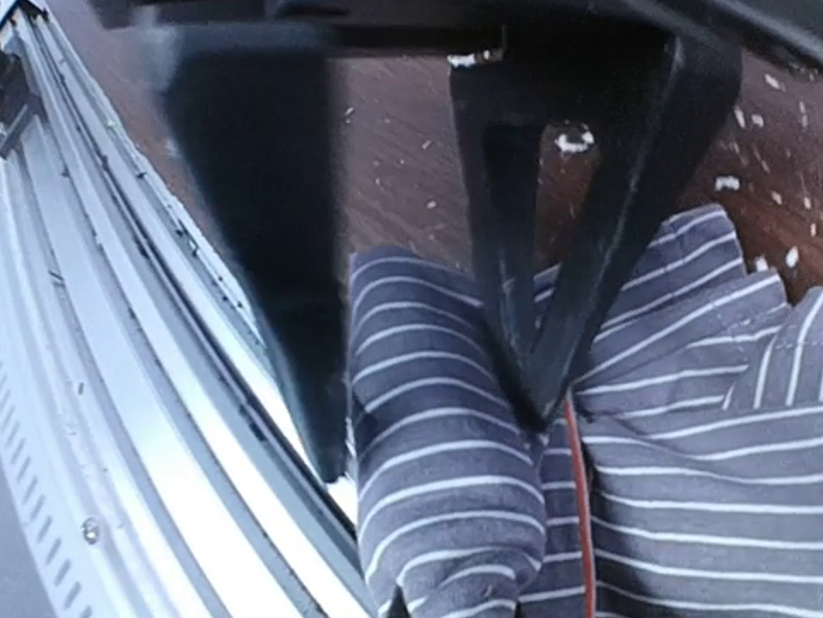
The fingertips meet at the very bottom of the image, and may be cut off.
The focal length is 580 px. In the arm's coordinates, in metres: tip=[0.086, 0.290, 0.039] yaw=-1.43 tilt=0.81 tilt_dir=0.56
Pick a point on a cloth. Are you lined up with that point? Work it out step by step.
Cloth: pixel (787, 454)
Spot straight below the gripper: (517, 576)
Offset right in the picture ≈ 0.063 m
Offset up in the picture ≈ 0.023 m
Picture right, in the arm's axes = (cos(yaw), sin(yaw)) = (cos(-1.43), sin(-1.43)) = (0.140, -0.990)
Picture up, in the arm's axes = (-sin(yaw), cos(yaw)) = (0.990, 0.140)
Move = offset right × picture right + offset up × picture up = 0.063 × (0.140, -0.990) + 0.023 × (0.990, 0.140) = (0.032, -0.059) m
Target = tip + move = (0.086, 0.290) + (0.032, -0.059) = (0.118, 0.231) m
Length of the move = √(0.032² + (-0.059)²) = 0.067 m
Lined up (within 0.02 m)? 0.067 ≥ 0.02, so no
